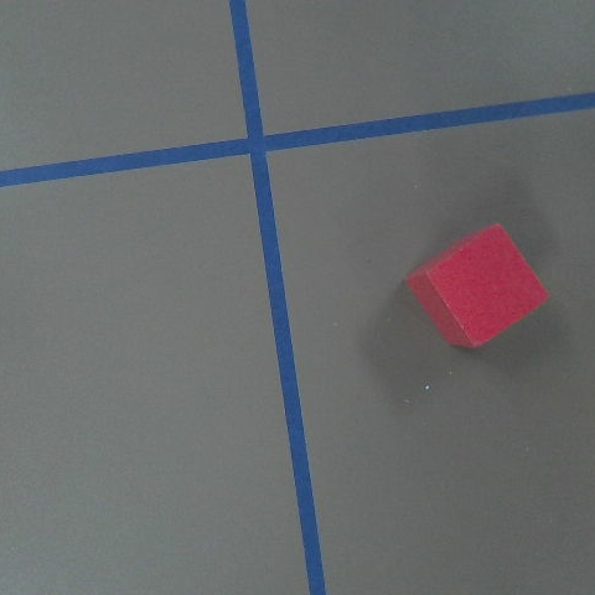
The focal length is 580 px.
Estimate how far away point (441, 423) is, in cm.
35.7
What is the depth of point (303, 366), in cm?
35.7
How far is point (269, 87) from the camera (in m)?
0.359
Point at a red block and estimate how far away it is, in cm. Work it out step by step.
Pixel: (479, 288)
Endpoints: (432, 318), (524, 257)
Span in pixels = √((524 - 432)² + (318 - 257)²) = 110 px
Real span ≈ 6.2 cm
Depth = focal length × real span / span in pixels = 580 × 6.2 / 110 = 32.7 cm
